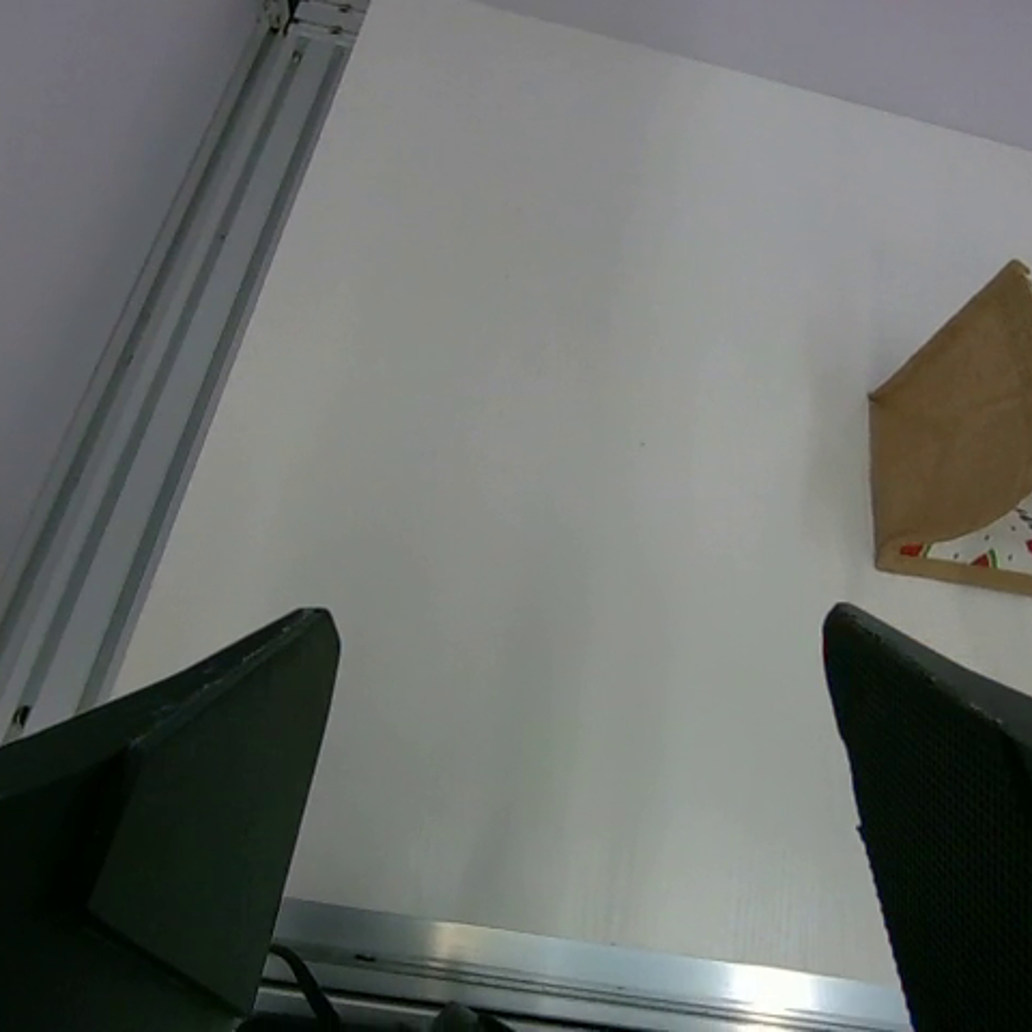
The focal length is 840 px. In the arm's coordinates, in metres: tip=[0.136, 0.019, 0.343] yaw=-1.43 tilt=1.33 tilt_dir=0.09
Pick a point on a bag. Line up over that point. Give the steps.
Bag: pixel (979, 474)
Going straight down, the gripper lands at: (459, 827)
Offset right in the picture ≈ 0.275 m
Offset up in the picture ≈ 0.183 m
Picture right, in the arm's axes = (cos(yaw), sin(yaw)) = (cos(-1.43), sin(-1.43)) = (0.140, -0.990)
Picture up, in the arm's axes = (-sin(yaw), cos(yaw)) = (0.990, 0.140)
Move = offset right × picture right + offset up × picture up = 0.275 × (0.140, -0.990) + 0.183 × (0.990, 0.140) = (0.220, -0.247) m
New position = tip + move = (0.136, 0.019) + (0.220, -0.247) = (0.356, -0.228) m
Length of the move = √(0.220² + (-0.247)²) = 0.331 m
Lined up already (within 0.02 m)? 0.331 ≥ 0.02, so no
